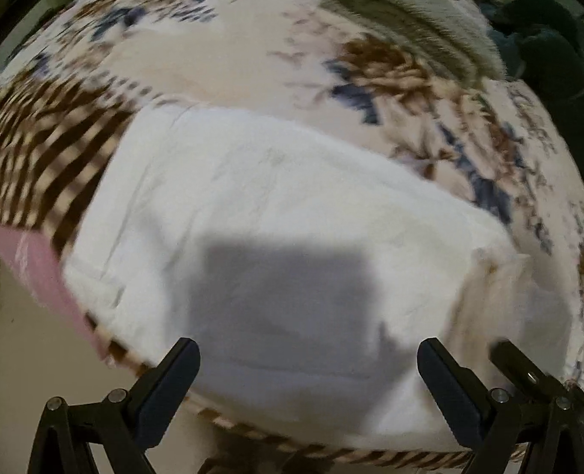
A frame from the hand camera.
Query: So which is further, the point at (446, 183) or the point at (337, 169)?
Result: point at (446, 183)
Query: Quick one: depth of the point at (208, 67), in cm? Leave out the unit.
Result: 23.5
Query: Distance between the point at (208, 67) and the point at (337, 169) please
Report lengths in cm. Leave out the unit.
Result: 19.2
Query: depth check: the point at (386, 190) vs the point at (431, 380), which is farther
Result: point at (386, 190)
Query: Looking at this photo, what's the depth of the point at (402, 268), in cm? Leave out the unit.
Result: 19.2
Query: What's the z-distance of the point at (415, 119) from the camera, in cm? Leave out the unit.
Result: 25.9
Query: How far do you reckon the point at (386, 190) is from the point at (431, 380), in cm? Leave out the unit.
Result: 15.6
